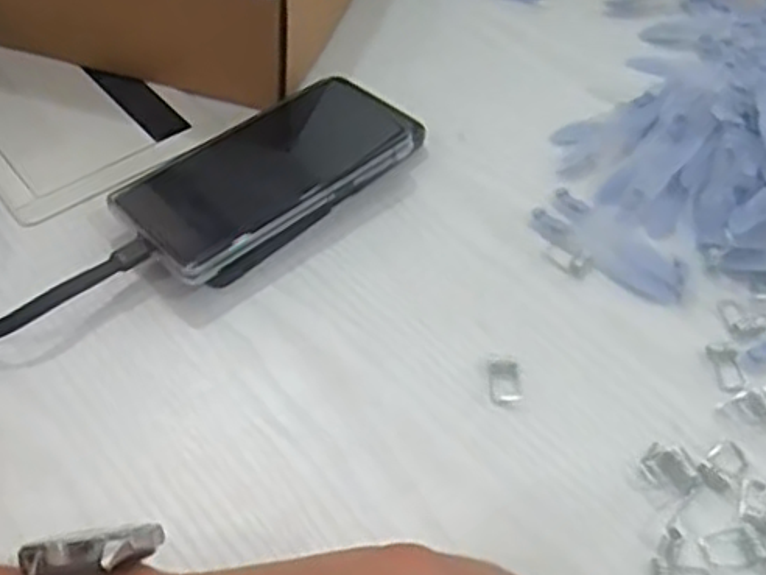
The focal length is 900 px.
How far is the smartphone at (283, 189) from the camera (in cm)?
48.9
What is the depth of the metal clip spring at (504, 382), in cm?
41.1
